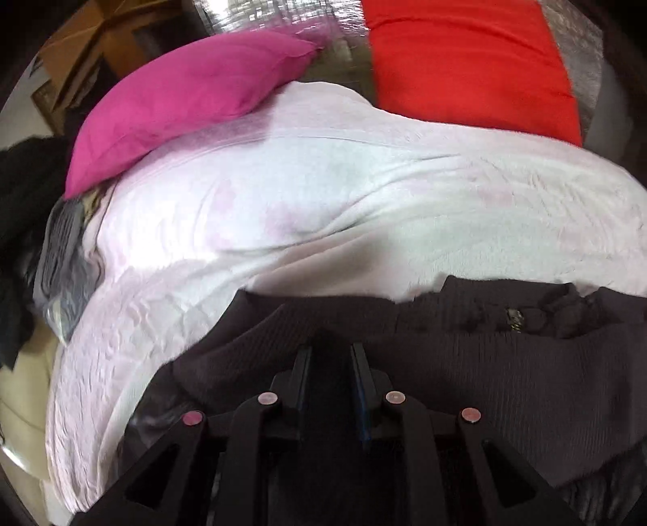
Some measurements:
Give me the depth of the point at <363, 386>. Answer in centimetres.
8.0 centimetres.
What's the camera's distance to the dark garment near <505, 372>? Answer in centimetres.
9.5 centimetres.
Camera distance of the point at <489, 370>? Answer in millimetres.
99 millimetres.
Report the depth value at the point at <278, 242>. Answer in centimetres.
20.8 centimetres.
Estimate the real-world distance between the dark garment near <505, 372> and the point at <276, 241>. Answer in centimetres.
19.2 centimetres.
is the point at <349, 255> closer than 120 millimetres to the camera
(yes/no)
No.
